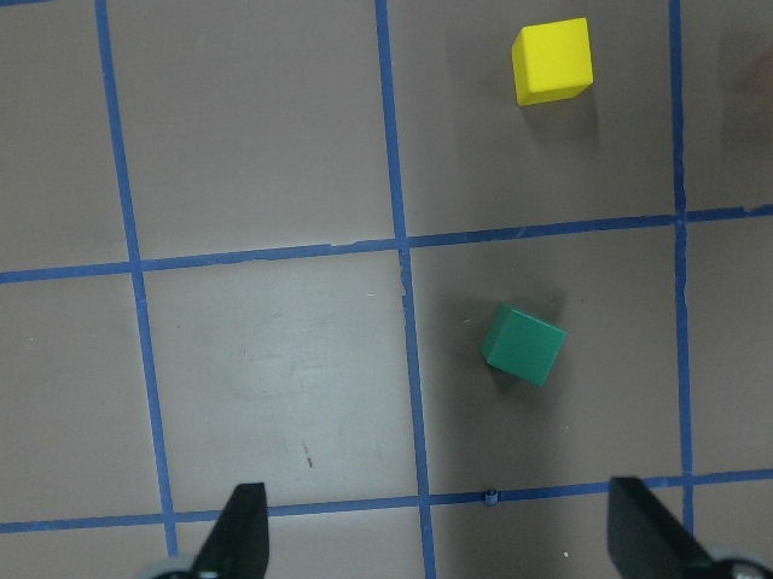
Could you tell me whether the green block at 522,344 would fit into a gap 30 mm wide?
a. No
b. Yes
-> a. No
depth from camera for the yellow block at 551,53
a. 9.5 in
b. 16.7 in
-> b. 16.7 in
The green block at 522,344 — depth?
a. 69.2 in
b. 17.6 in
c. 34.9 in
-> b. 17.6 in
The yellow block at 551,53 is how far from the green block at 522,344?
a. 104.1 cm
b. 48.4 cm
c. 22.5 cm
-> c. 22.5 cm
